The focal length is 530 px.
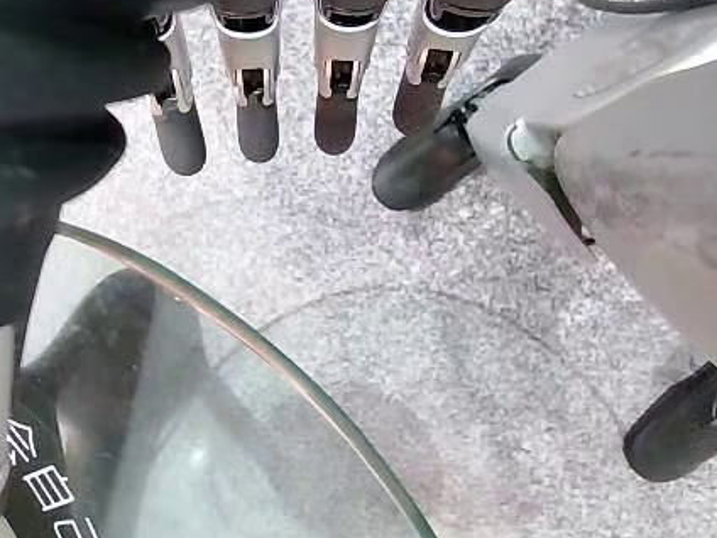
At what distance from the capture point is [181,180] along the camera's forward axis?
0.611 m

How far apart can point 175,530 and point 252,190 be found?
0.417 meters

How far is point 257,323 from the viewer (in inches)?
25.48

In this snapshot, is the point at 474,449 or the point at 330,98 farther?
the point at 474,449

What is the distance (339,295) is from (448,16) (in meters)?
0.525

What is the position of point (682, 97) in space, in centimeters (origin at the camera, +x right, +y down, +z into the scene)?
(7.8, -4.2, 14.4)

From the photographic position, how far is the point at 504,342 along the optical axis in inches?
24.40

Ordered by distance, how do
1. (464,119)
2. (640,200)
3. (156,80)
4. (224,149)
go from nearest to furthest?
(156,80) → (640,200) → (464,119) → (224,149)

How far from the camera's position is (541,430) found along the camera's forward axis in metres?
0.640

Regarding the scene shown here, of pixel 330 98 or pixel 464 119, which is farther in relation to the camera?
pixel 464 119

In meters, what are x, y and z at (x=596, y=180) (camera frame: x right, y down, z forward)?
(0.070, -0.026, 0.172)

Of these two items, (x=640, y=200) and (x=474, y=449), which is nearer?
(x=640, y=200)

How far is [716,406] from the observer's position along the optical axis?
56.3 cm

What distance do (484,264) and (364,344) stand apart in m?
0.162

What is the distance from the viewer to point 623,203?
0.500 feet

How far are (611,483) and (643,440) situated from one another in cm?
7.0

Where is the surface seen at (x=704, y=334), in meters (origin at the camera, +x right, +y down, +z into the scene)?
(0.074, 0.014, 0.129)

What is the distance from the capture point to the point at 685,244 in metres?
0.122

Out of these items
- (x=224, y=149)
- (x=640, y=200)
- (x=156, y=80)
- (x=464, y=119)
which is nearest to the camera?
(x=156, y=80)

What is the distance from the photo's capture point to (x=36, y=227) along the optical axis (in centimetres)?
4.7

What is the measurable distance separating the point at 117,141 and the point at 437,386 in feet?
2.014

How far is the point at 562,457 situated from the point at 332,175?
1.348 feet

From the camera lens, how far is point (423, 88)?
13.8cm
